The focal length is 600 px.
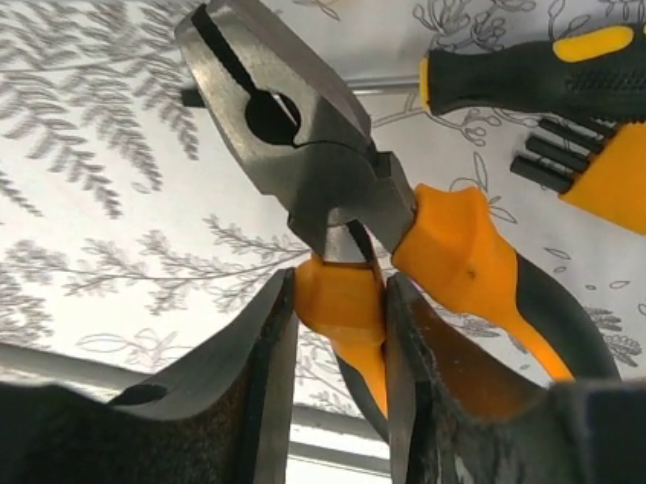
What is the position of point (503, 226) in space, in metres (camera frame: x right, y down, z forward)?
(0.058, -0.005, 0.190)

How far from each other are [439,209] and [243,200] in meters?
0.092

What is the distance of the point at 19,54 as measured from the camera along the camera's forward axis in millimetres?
184

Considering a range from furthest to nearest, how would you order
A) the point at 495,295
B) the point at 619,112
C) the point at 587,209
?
the point at 587,209 → the point at 619,112 → the point at 495,295

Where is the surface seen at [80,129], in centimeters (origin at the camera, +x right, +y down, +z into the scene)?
(-7.8, -3.7, 19.3)

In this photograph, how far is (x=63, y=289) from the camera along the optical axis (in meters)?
0.224

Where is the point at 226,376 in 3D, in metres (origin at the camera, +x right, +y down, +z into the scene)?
(-0.013, 0.018, 0.084)

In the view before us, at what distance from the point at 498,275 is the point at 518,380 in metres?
0.047

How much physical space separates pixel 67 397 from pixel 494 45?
0.157 metres

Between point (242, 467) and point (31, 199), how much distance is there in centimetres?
16.9

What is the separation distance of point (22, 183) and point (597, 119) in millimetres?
186

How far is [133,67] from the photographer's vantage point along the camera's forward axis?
0.595ft

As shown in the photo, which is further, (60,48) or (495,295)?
(60,48)

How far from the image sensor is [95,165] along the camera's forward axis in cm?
19.9

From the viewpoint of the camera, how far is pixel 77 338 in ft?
0.769

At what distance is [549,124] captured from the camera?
0.171 metres

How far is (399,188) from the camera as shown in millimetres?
115

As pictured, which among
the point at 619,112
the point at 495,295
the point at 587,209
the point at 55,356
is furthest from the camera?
the point at 55,356

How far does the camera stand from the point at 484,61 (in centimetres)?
15.4

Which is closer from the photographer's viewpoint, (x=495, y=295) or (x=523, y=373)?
(x=495, y=295)

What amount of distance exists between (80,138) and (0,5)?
45mm

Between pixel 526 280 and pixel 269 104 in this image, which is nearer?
pixel 269 104

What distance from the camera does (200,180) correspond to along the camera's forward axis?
0.643ft
